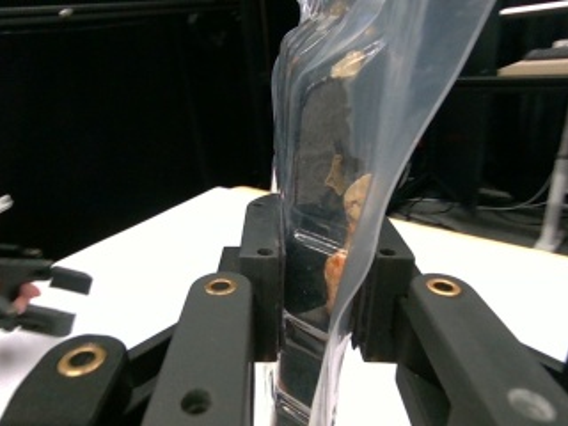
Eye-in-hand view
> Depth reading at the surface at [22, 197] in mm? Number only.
1115
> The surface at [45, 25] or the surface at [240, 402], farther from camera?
surface at [45, 25]
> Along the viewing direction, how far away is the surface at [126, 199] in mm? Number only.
1369
